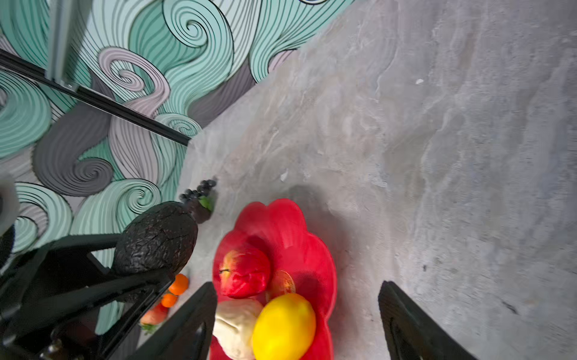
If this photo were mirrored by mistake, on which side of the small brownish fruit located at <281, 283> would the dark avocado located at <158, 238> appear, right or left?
right
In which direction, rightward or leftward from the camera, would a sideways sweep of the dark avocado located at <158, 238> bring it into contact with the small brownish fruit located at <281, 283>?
rightward
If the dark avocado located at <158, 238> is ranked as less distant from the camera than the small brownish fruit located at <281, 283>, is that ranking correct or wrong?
correct
